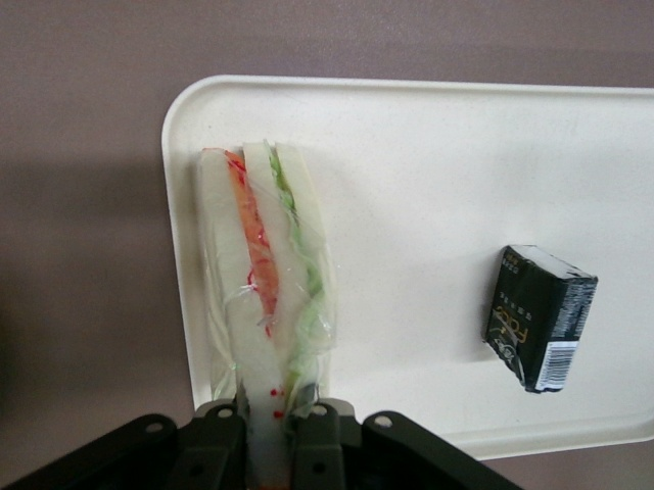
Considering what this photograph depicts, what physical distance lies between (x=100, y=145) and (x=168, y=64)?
0.054 metres

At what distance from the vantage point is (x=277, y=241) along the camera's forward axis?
168mm

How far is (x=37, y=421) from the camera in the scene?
0.251m

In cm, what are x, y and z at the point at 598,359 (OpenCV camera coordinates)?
(20.6, 8.4, 30.2)

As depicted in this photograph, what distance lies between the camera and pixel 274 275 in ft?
0.523

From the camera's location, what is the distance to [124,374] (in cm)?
24.8

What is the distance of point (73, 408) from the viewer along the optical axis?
0.825 feet

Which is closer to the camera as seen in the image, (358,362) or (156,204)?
(156,204)

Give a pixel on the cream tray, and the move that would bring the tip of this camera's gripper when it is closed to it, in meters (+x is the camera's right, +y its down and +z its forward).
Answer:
[409, 174], offset (0.058, -0.097, 0.066)

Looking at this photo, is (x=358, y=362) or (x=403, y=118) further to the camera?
(x=358, y=362)

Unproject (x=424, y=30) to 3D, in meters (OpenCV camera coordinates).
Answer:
(0.049, -0.115, 0.205)

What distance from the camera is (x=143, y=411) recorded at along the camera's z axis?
0.260 m

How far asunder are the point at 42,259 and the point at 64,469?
0.164m

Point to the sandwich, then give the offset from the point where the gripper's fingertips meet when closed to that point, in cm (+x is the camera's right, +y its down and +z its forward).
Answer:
[263,276], offset (-1.4, -4.2, -0.5)

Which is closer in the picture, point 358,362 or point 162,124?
point 162,124

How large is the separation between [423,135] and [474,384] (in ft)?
0.612

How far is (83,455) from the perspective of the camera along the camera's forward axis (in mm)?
97

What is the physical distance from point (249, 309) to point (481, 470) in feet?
0.303

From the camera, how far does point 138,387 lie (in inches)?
9.96

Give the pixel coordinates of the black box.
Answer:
(538, 317)
